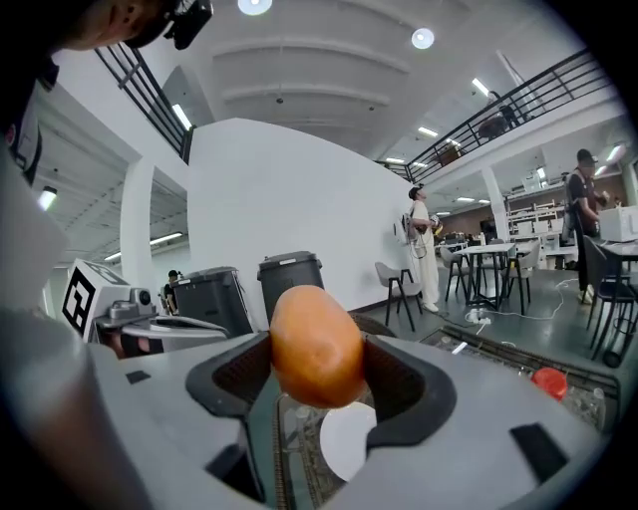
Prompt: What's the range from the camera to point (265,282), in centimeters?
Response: Approximately 121.2 centimeters.

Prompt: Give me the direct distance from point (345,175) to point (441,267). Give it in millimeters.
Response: Around 3934 millimeters, point to point.

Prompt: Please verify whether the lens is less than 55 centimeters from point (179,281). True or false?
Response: false

